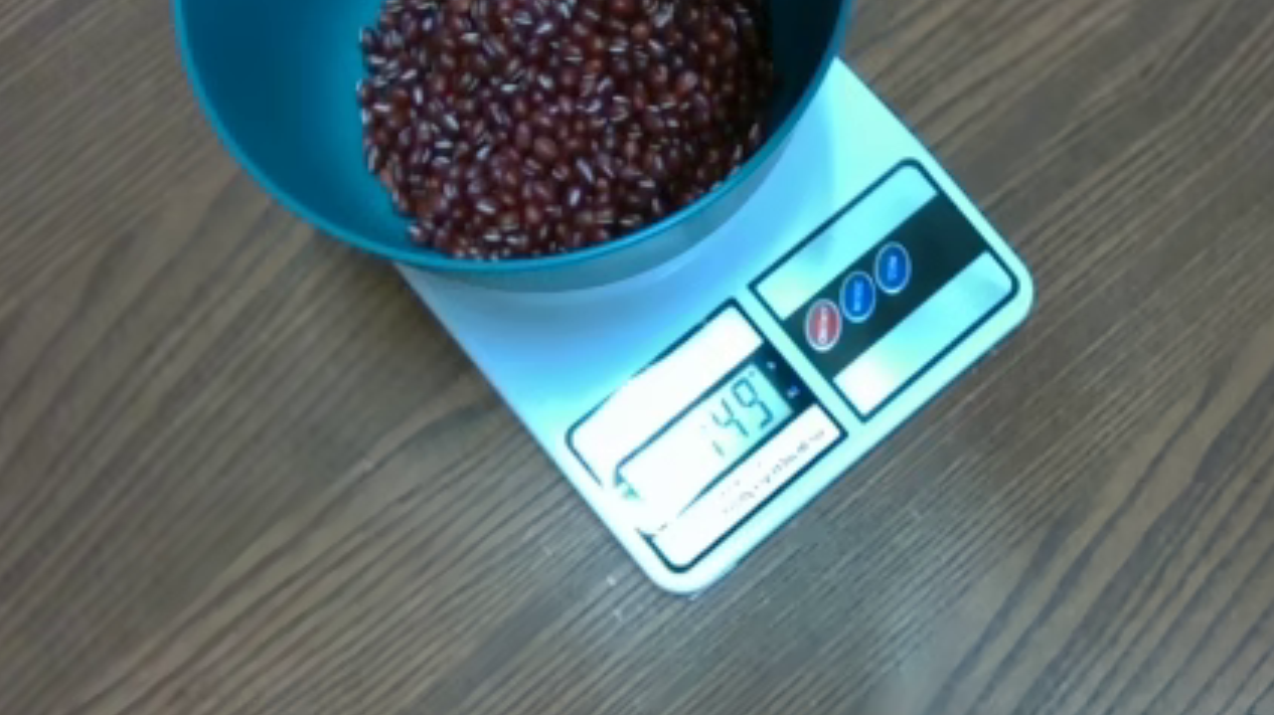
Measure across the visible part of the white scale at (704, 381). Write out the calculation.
True span ≈ 15.2 cm
Edge pixels: (538, 442), (912, 136)
Apparent span = √((912 - 538)² + (442 - 136)²) = 483 px
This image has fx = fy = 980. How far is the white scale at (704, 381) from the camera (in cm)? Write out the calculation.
Distance from the camera = focal length · true span / apparent span = 980 · 15.2 / 483 = 30.8 cm
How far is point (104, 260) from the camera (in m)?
0.330
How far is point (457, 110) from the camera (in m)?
0.281
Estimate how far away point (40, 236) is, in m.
0.332
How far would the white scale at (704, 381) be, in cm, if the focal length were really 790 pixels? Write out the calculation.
Distance from the camera = focal length · true span / apparent span = 790 · 15.2 / 483 = 24.9 cm
